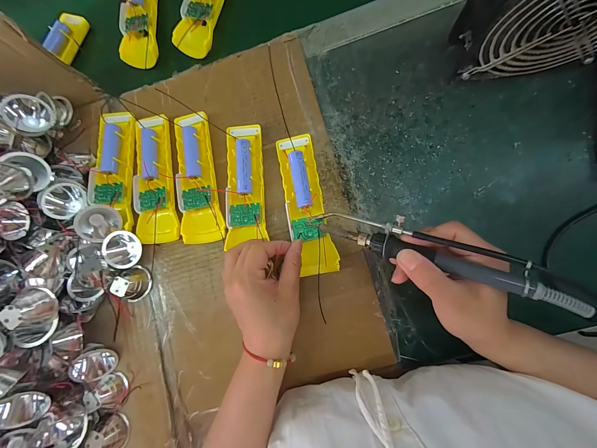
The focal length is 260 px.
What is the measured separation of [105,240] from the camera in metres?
0.303

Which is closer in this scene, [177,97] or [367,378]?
[367,378]

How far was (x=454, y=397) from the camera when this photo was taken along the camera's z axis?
0.652ft

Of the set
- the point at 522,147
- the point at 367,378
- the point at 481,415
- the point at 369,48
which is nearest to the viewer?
the point at 481,415

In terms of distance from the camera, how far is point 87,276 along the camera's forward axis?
0.293 metres

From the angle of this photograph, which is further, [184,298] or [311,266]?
[184,298]

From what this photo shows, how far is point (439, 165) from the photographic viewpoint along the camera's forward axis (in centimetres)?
29.8

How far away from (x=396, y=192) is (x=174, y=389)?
0.344m

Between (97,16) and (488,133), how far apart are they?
55.1 centimetres

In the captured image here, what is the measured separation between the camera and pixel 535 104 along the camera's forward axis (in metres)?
0.279

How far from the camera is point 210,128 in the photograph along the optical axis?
1.074 feet

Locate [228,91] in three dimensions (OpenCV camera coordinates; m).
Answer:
(-0.089, -0.168, 0.332)

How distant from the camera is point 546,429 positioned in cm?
16.8

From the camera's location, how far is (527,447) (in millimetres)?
163

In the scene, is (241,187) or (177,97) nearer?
(241,187)

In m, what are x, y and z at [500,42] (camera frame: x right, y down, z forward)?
(0.180, -0.162, 0.234)

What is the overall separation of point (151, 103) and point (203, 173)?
5.13 inches

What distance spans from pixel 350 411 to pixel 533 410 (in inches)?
4.96

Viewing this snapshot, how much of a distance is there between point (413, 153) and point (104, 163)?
1.188 feet

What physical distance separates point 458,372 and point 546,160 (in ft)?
0.769

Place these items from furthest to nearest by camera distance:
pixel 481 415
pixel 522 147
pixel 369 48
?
pixel 369 48 > pixel 522 147 > pixel 481 415

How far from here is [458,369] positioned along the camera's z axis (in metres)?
0.234

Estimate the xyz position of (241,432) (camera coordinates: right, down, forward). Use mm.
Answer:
(-49, 181, 228)
